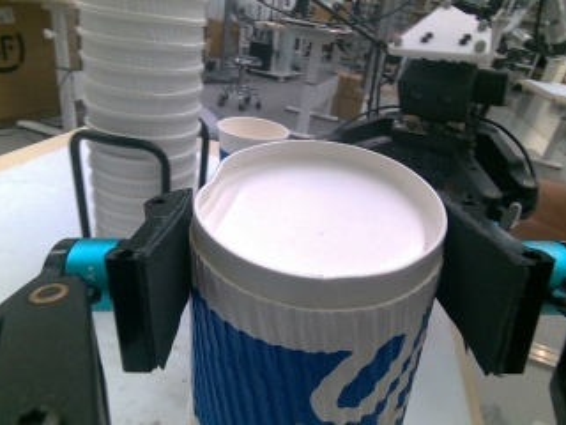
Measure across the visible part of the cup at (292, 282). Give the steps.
Real size ≈ 5.4 cm
Opposite edges: (193, 282), (437, 282)
Size in the image = 437 - 193 = 244 px
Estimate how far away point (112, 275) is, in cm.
7.3
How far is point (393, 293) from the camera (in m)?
0.075
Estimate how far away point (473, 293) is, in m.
0.083
